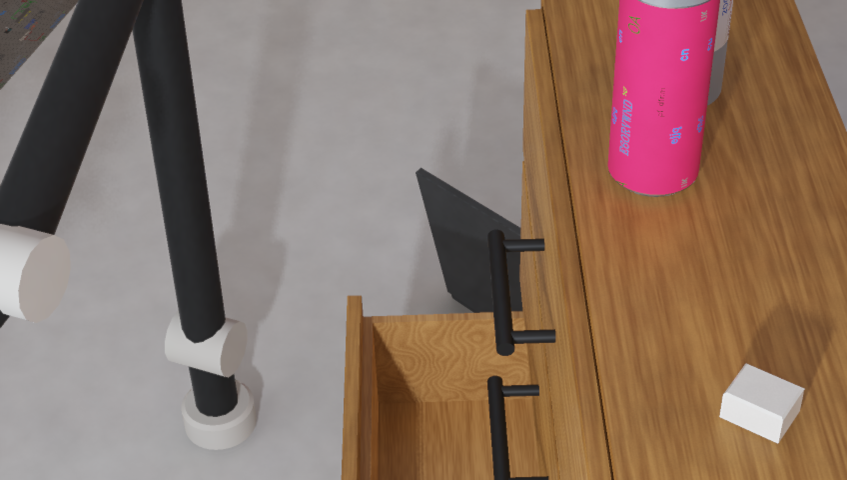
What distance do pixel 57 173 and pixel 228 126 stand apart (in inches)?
35.91

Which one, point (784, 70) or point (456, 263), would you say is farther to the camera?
point (456, 263)

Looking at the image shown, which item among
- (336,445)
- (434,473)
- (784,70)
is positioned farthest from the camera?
(336,445)

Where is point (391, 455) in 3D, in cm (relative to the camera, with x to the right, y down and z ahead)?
(-2.7, 18.1, 121.1)

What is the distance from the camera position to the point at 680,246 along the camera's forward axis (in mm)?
800

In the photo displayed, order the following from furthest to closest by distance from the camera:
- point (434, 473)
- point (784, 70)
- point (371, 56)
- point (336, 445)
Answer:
point (371, 56) → point (336, 445) → point (434, 473) → point (784, 70)

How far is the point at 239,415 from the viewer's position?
4.585ft

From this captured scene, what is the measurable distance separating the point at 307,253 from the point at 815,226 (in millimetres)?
890

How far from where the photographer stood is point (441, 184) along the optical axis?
139.8 cm

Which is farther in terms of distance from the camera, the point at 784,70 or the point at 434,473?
the point at 434,473

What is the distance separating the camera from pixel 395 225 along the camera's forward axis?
1659 mm

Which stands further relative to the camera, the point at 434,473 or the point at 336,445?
the point at 336,445

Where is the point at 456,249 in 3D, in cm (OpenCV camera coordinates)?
(3.4, 1.0, 146.6)

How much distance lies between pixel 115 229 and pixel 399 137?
365 mm

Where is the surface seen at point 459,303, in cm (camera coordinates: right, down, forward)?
(3.9, 6.9, 155.8)

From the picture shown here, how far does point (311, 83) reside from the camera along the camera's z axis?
6.165 feet

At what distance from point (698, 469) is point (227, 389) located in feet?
2.528

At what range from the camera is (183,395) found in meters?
1.467

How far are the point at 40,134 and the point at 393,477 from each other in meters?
0.440

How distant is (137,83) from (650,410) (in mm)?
1309

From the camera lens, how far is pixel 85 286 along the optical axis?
159.5 centimetres

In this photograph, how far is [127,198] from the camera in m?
1.710

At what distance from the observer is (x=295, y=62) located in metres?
1.917
